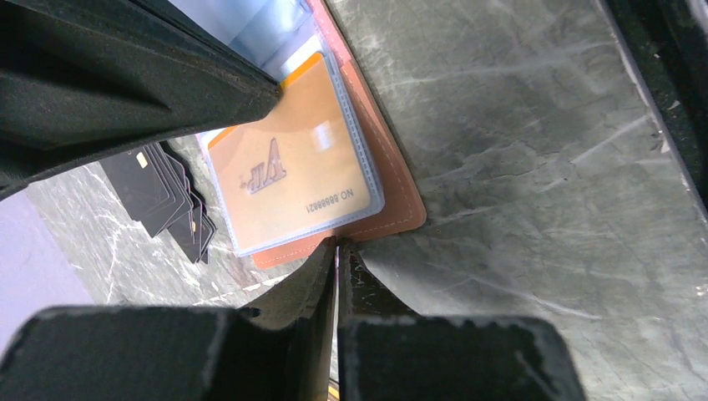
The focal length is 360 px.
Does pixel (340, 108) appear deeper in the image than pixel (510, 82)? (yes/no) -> Yes
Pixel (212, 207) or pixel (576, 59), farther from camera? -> pixel (212, 207)
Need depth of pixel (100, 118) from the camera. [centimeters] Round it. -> 11
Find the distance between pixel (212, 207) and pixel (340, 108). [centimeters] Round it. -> 12
